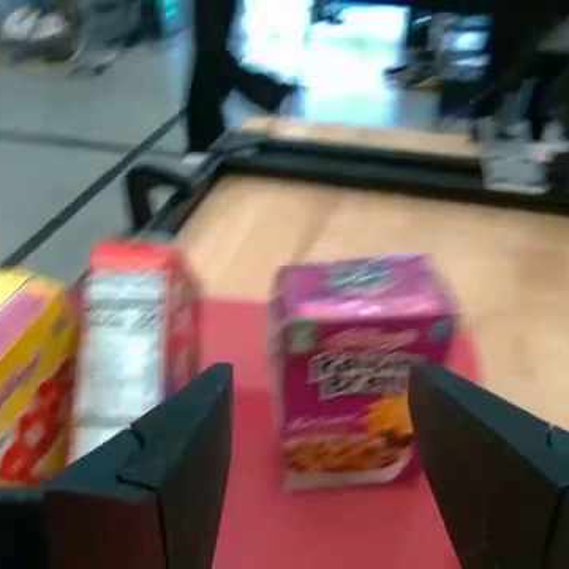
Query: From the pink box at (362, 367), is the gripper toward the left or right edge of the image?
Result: left
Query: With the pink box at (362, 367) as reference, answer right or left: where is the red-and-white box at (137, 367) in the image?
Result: left
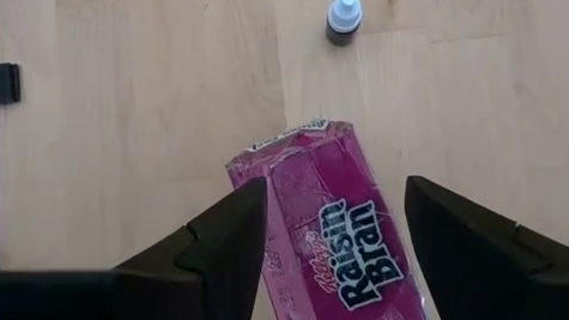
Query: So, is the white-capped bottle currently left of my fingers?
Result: no
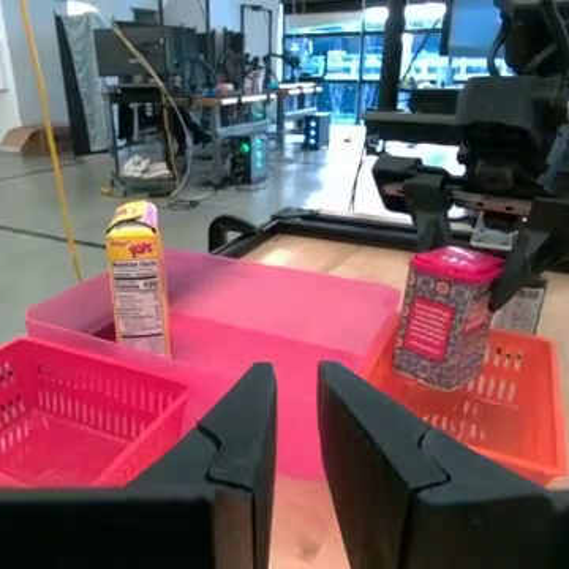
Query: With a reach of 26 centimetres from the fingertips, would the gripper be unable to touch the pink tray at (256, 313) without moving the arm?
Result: yes
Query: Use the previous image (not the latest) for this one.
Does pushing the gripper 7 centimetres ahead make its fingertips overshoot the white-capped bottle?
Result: no
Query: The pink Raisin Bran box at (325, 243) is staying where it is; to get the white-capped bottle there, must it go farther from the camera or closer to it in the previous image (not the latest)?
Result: closer
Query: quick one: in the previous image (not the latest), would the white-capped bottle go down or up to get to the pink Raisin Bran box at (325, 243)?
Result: down
